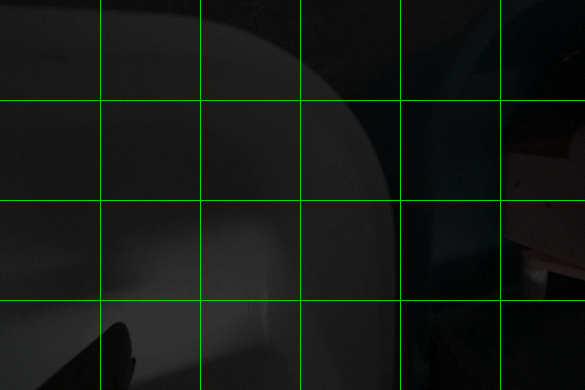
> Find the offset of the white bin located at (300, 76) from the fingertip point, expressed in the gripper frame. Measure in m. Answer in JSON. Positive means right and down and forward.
{"right_m": 0.006, "down_m": -0.079, "forward_m": -0.003}
